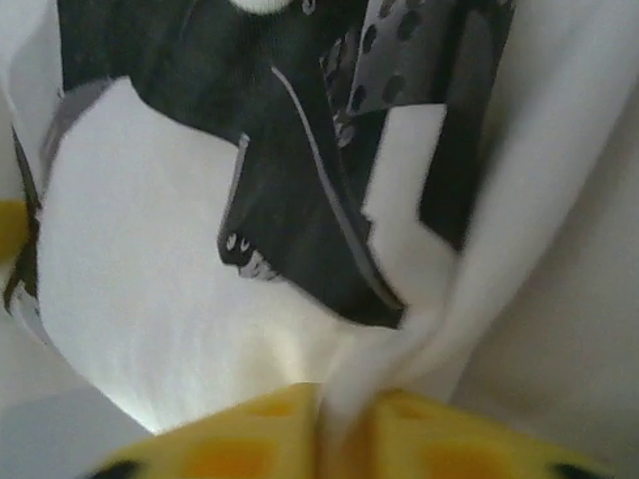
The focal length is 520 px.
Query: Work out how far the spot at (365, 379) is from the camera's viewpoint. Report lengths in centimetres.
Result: I'd say 8.4 centimetres.
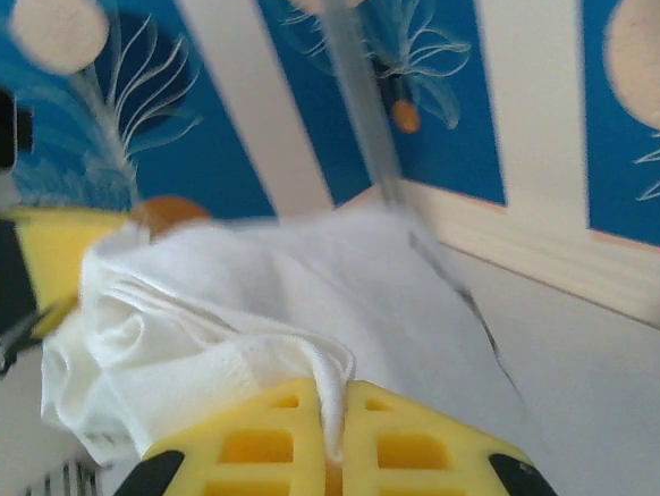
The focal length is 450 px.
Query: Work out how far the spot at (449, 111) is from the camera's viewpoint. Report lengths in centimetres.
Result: I'd say 66.1 centimetres.
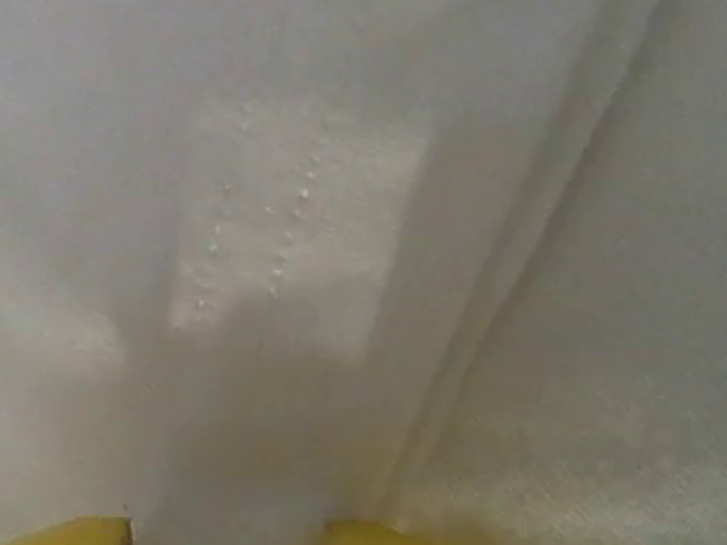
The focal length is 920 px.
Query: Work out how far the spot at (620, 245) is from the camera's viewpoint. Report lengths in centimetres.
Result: I'd say 8.3 centimetres.
